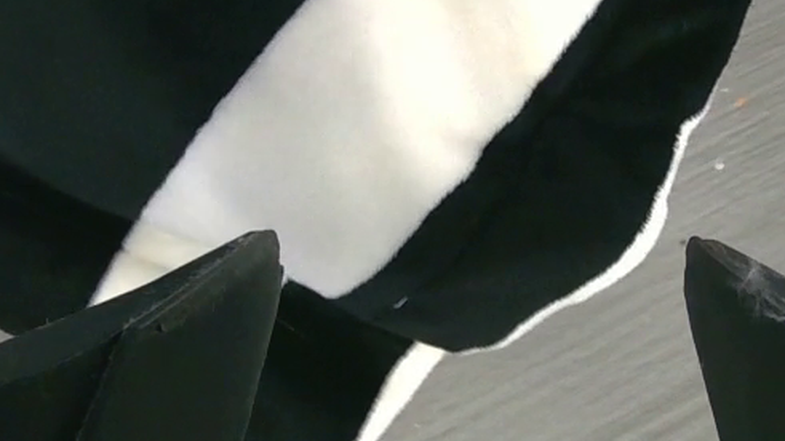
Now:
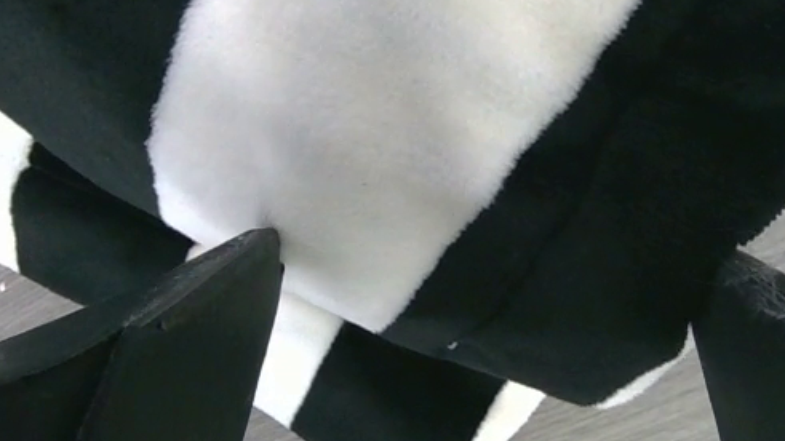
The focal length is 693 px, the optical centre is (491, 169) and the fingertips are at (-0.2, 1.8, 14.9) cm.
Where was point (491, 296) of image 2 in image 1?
[454, 248]
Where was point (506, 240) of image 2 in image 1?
[469, 206]
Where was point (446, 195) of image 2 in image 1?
[419, 178]
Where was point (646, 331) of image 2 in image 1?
[558, 264]
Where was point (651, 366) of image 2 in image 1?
[545, 303]
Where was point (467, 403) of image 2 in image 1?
[366, 378]
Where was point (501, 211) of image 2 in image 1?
[468, 186]
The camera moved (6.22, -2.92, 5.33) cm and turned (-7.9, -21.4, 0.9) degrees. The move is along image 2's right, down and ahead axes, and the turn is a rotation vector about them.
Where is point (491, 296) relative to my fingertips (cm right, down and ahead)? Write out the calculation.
Match in image 1: (454, 248)
Lens distortion: small
With the camera's turn undone = (454, 248) rotated by (7.9, 21.4, -0.9) degrees = (721, 151)
Disparity in x = 721 − 491 = 230 px
Pixels from centre = 721 − 491 = 230 px
Depth = (focal length × move right − pixels from centre × move ahead) ÷ disparity = (693 × 6.22 − 230 × 5.33) ÷ 230 = (4310.46 − 1225.9) ÷ 230 = 3084.56 ÷ 230 = 13.4 cm
Right of the camera = (x − centre x) × depth ÷ focal length = (491 − 491) × 13.4 ÷ 693 = 0.0 cm
Down from the camera = (y − centre y) × depth ÷ focal length = (296 − 169) × 13.4 ÷ 693 = 2.5 cm
Offset = (right, down, depth) − fingertips = (0.0, 2.5, 13.4) − (-0.2, 1.8, 14.9) = (0.2, 0.7, -1.5) cm
Between the fingers? yes
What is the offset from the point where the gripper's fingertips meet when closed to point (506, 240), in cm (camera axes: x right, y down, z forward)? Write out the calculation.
Match in image 1: (469, 206)
Lens distortion: small
With the camera's turn undone = (469, 206) rotated by (7.9, 21.4, -0.9) degrees = (738, 107)
Disparity in x = 738 − 506 = 232 px
Pixels from centre = 738 − 491 = 247 px
Depth = (focal length × move right − pixels from centre × move ahead) ÷ disparity = (693 × 6.22 − 247 × 5.33) ÷ 232 = (4310.46 − 1316.51) ÷ 232 = 2993.95 ÷ 232 = 12.9 cm
Right of the camera = (x − centre x) × depth ÷ focal length = (506 − 491) × 12.9 ÷ 693 = 0.3 cm
Down from the camera = (y − centre y) × depth ÷ focal length = (240 − 169) × 12.9 ÷ 693 = 1.3 cm
Offset = (right, down, depth) − fingertips = (0.3, 1.3, 12.9) − (-0.2, 1.8, 14.9) = (0.5, -0.5, -2.0) cm
Between the fingers? no
